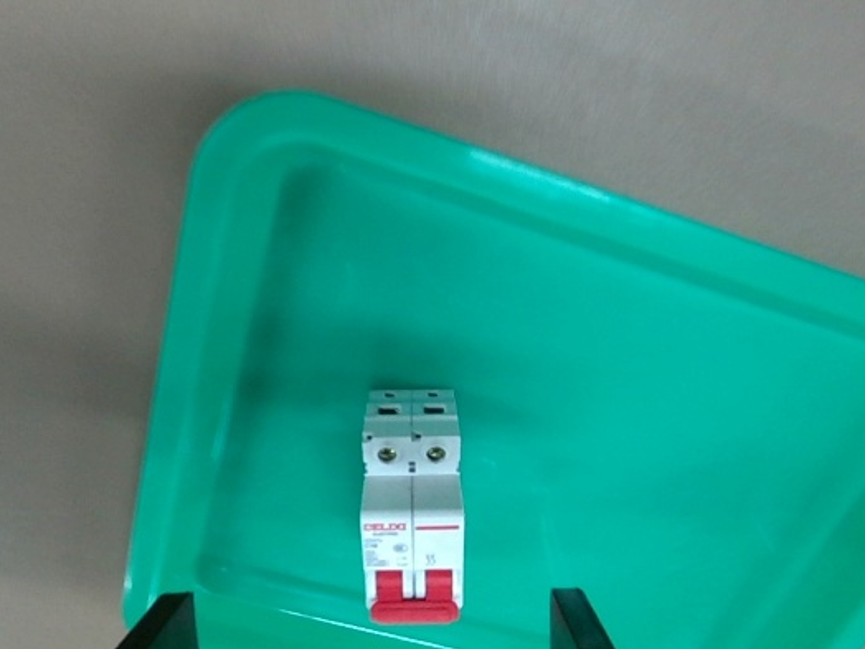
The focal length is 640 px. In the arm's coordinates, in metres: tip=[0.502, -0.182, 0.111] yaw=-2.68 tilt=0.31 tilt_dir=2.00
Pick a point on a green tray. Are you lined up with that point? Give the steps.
Green tray: pixel (699, 410)
Going straight down, the gripper lands at: (384, 450)
Error right in the picture ≈ 0.134 m
Error up in the picture ≈ -0.007 m, after correcting for the viewing angle (in raw pixels, the point is above the landing spot)
Picture right, in the arm's axes = (cos(yaw), sin(yaw)) = (cos(-2.68), sin(-2.68)) = (-0.895, -0.445)
Picture up, in the arm's axes = (-sin(yaw), cos(yaw)) = (0.445, -0.895)
Move = error right * picture right + error up * picture up = 0.134 * (-0.895, -0.445) + (-0.007) * (0.445, -0.895) = (-0.123, -0.053) m
Target = tip + move = (0.502, -0.182) + (-0.123, -0.053) = (0.379, -0.235) m
Length of the move = sqrt((-0.123)^2 + (-0.053)^2) = 0.134 m
Lined up (within 0.02 m)? 0.134 >= 0.02, so no
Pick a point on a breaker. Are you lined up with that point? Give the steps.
Breaker: pixel (413, 525)
Going straight down, the gripper lands at: (384, 450)
Error right in the picture ≈ 0.010 m
Error up in the picture ≈ -0.017 m
Picture right, in the arm's axes = (cos(yaw), sin(yaw)) = (cos(-2.68), sin(-2.68)) = (-0.895, -0.445)
Picture up, in the arm's axes = (-sin(yaw), cos(yaw)) = (0.445, -0.895)
Move = error right * picture right + error up * picture up = 0.010 * (-0.895, -0.445) + (-0.017) * (0.445, -0.895) = (-0.017, 0.011) m
Target = tip + move = (0.502, -0.182) + (-0.017, 0.011) = (0.485, -0.171) m
Length of the move = sqrt((-0.017)^2 + 0.011^2) = 0.02025 m
Lined up (within 0.02 m)? 0.02025 >= 0.02, so no
